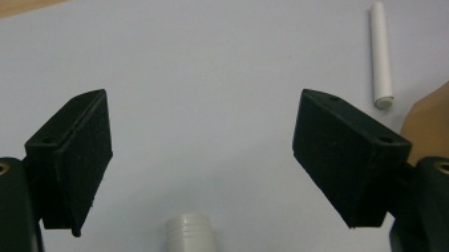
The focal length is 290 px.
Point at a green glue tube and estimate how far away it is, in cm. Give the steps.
Location: (191, 247)
Opposite edges: (169, 250), (215, 246)
Size in pixels = √((215 - 169)² + (250 - 246)²) = 46 px
True size ≈ 2.4 cm
Distance from the camera = focal length · true size / size in pixels = 290 · 2.4 / 46 = 15.1 cm
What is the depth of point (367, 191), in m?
0.079
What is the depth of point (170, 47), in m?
0.289
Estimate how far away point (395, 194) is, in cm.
7.6
